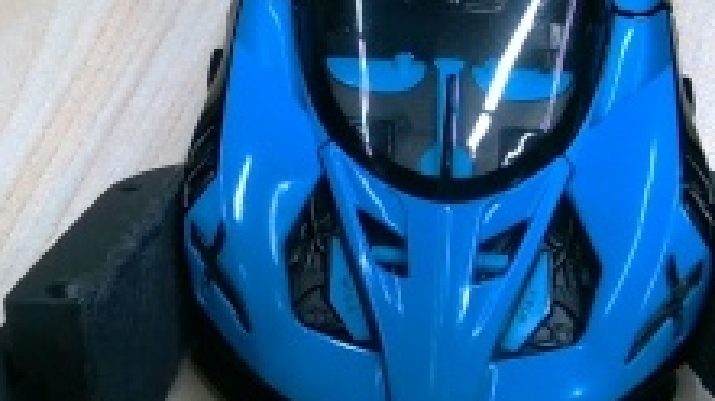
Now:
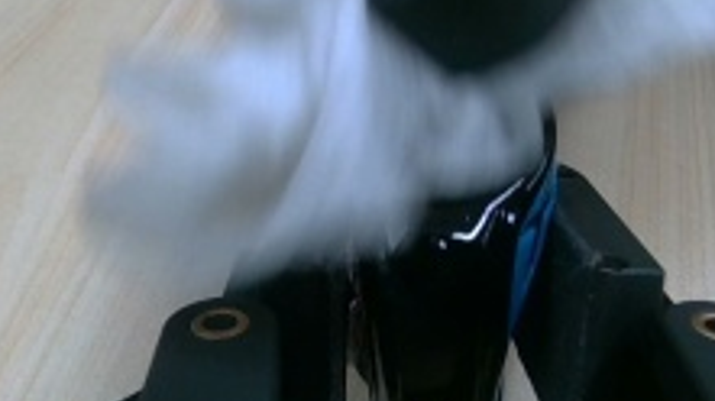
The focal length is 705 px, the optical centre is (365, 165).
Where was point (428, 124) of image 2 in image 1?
moved
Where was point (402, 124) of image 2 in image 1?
moved
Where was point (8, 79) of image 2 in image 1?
out of view
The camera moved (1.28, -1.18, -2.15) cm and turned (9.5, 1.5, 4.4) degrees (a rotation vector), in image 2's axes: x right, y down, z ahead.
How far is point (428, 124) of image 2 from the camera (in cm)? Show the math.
Match in image 1: it moved, so can't triangulate
Depth by eye ~ 7.3 cm
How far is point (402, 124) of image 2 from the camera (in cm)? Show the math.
Match in image 1: it moved, so can't triangulate
Depth by eye ~ 7.1 cm
